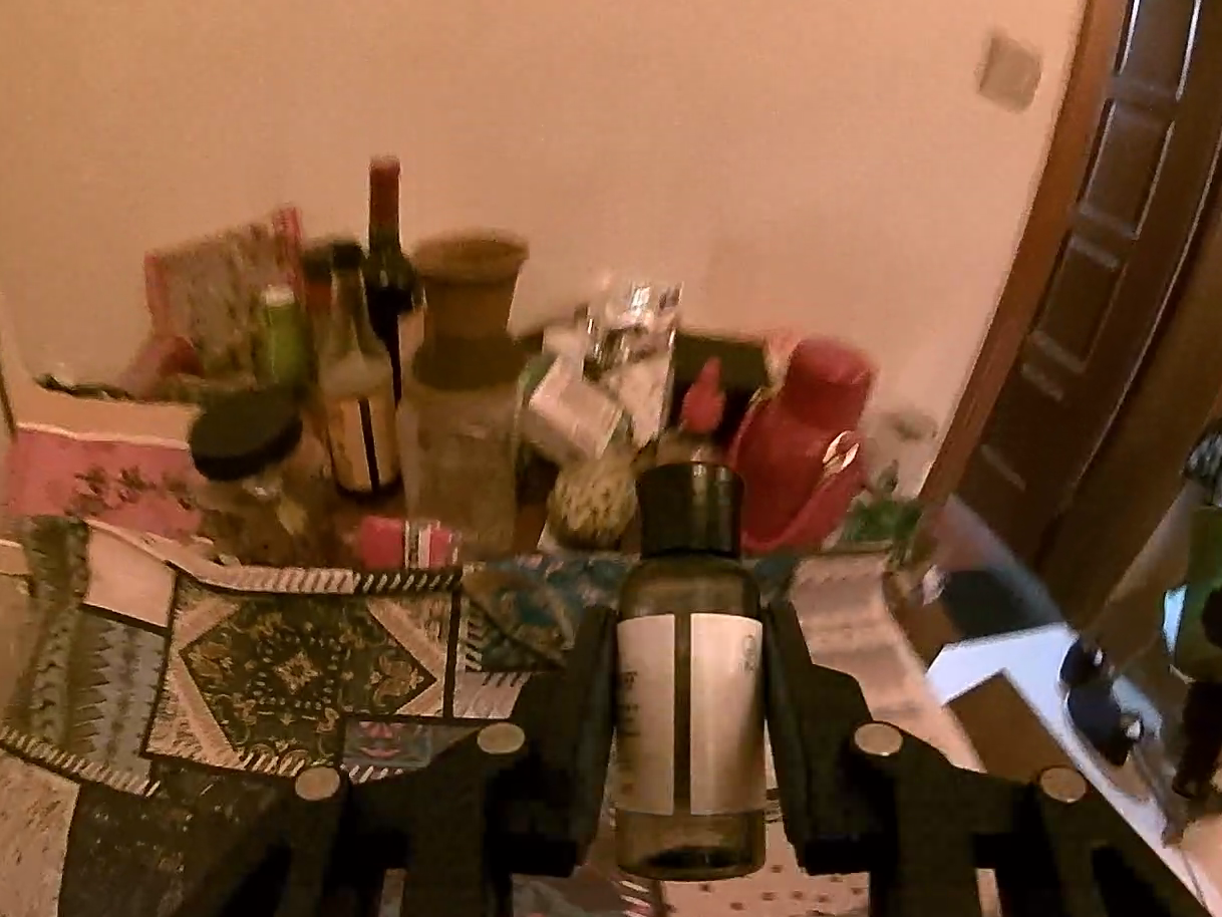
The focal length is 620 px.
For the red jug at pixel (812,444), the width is 9.9 cm.
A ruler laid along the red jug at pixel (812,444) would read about 15.4 cm.
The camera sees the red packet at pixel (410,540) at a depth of 41.7 cm.
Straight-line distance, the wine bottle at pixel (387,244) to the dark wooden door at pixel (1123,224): 159.6 cm.
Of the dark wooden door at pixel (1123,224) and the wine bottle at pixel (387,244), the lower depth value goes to the wine bottle.
